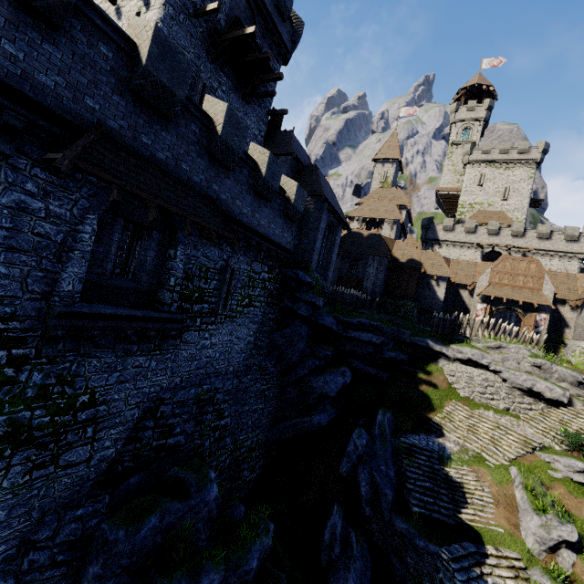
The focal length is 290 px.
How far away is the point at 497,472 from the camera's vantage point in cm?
1617

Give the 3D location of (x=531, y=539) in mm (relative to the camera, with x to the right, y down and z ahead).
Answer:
(11049, 11427, 13469)

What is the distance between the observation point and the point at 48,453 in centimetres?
807

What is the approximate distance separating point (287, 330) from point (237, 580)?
11.3 m

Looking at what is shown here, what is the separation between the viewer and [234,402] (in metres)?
14.9

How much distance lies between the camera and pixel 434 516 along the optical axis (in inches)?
567

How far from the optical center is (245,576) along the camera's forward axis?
36.3 ft

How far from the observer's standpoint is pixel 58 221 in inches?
287

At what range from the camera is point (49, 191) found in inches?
276

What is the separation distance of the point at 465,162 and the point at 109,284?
59930 mm

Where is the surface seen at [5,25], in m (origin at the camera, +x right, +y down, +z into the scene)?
(-5.50, -5.13, 5.61)

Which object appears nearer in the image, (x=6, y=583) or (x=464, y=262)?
(x=6, y=583)

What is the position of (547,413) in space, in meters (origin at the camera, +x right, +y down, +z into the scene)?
(18.39, 8.75, 20.98)

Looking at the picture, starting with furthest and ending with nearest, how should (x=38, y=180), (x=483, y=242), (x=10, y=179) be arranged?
(x=483, y=242) → (x=38, y=180) → (x=10, y=179)

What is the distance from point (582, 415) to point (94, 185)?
2945cm

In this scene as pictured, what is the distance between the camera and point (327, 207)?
21.1 meters

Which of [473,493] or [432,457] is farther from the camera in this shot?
[432,457]

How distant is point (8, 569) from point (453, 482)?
18.8 meters

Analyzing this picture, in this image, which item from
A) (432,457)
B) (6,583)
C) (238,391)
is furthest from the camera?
(432,457)

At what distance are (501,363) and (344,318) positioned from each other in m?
13.0

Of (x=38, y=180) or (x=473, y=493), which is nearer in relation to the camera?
(x=38, y=180)

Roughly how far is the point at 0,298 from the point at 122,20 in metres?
17.2

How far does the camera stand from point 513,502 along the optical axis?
15.0 meters
